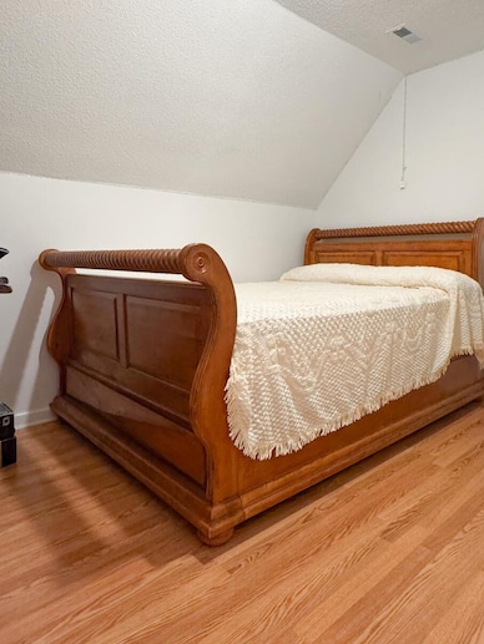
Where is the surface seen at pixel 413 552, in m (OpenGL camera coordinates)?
(0.53, -0.68, -1.41)

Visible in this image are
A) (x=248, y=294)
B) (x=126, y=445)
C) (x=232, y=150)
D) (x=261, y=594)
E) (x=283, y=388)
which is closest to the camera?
(x=261, y=594)

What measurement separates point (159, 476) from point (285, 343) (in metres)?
0.66

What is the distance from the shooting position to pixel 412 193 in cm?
304

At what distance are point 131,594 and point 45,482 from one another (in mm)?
792

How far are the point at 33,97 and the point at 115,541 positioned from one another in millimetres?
1928

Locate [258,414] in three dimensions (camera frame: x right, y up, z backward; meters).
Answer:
(0.06, -0.28, -1.49)

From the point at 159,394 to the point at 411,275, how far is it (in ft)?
5.21

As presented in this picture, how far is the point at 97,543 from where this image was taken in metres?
1.54

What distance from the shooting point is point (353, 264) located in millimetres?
3135

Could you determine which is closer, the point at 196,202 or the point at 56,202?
the point at 56,202

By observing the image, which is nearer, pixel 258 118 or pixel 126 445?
pixel 126 445

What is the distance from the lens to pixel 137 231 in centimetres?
279

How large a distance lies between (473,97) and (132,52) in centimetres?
216

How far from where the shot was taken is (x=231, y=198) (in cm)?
319

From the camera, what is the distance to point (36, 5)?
1.77 m

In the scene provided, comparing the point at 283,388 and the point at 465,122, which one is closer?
the point at 283,388

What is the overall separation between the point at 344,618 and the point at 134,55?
2.38 m

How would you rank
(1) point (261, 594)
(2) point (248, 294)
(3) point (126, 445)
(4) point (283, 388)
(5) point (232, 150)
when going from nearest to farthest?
(1) point (261, 594) → (4) point (283, 388) → (3) point (126, 445) → (2) point (248, 294) → (5) point (232, 150)

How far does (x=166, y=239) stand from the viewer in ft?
9.59

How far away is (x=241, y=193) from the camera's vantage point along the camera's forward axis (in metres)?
3.20

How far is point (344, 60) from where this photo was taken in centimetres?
264

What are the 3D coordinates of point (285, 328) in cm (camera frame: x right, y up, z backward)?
(16, -1, -154)
